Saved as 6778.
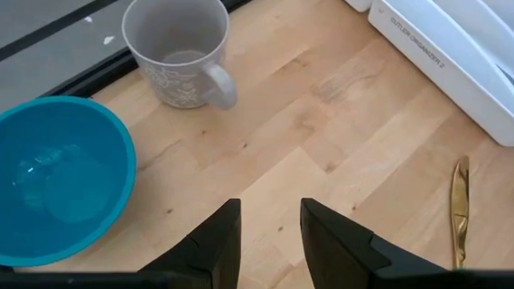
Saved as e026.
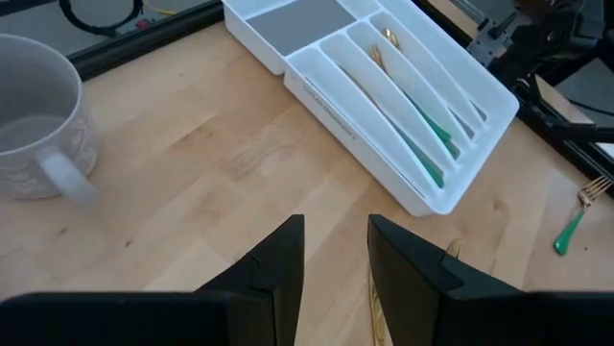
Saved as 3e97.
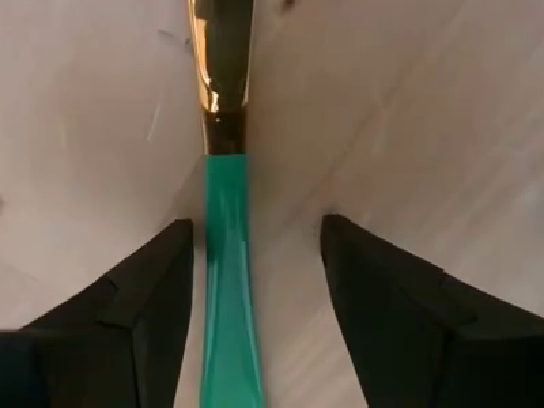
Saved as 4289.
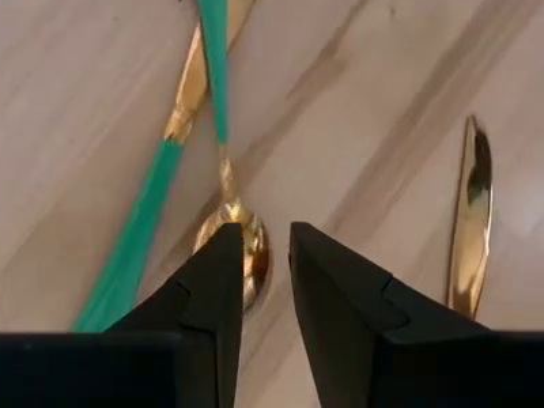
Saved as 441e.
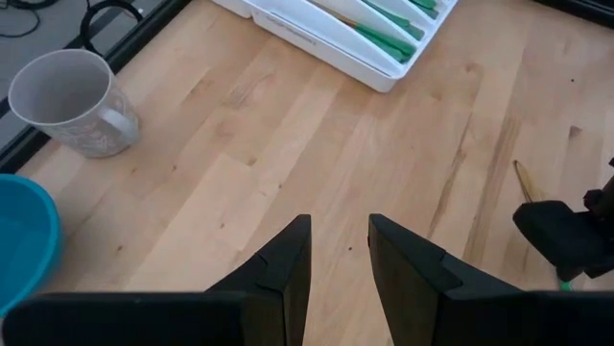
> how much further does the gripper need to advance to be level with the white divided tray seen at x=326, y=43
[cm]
38.4cm
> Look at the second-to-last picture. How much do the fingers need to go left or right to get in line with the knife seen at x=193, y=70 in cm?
left by 2.2cm
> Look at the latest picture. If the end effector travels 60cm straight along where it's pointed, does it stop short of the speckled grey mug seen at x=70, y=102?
no
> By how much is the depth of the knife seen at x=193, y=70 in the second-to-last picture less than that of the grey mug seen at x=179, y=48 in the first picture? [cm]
19.0cm
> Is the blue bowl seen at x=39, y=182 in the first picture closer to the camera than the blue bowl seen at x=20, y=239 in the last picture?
yes
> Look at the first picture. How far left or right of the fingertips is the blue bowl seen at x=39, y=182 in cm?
left by 22.2cm
